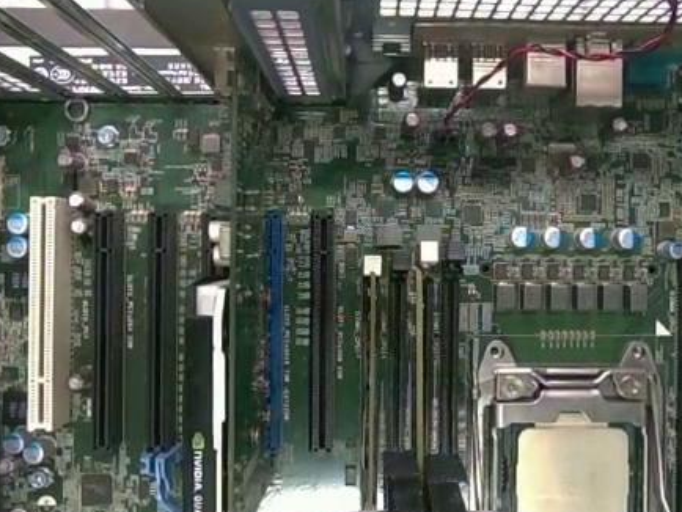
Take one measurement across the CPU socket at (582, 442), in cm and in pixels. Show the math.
Real size ≈ 7.4 cm
Edge pixels: (472, 441), (663, 443)
Size in pixels = sqrt((663 - 472)^2 + (443 - 441)^2) = 191 px
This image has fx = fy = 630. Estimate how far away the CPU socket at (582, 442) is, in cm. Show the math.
Distance from the camera = focal length * real size / size in pixels = 630 * 7.4 / 191 = 24.4 cm
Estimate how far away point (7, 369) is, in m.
0.24
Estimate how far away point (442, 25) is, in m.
0.21
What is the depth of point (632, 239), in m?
0.24
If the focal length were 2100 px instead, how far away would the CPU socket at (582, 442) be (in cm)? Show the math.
Distance from the camera = focal length * real size / size in pixels = 2100 * 7.4 / 191 = 81.4 cm
